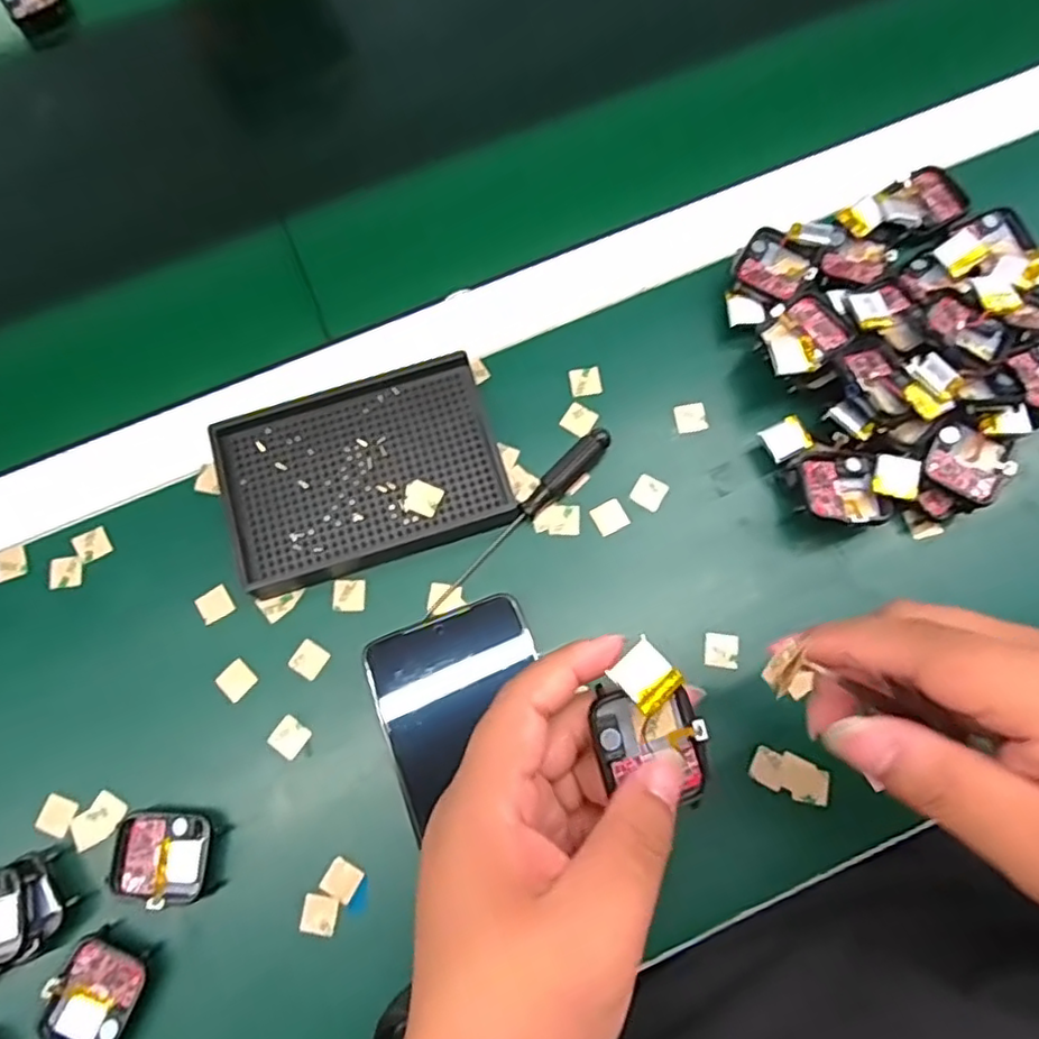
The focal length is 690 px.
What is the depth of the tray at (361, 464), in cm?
35.4
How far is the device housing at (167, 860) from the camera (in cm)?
31.2
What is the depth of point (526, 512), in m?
0.341
